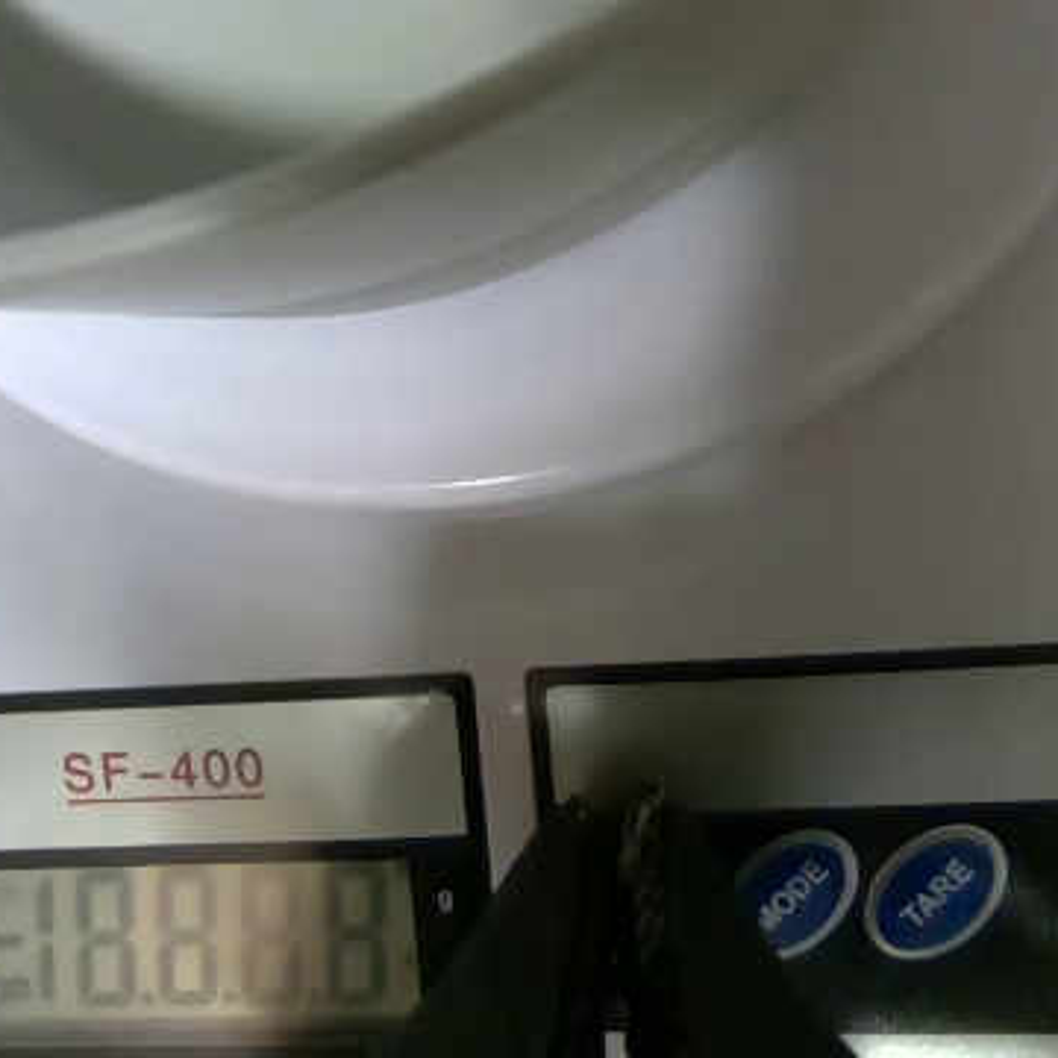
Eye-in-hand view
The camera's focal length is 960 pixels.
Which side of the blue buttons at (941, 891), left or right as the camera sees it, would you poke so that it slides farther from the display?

left

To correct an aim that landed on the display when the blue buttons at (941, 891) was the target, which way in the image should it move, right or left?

right

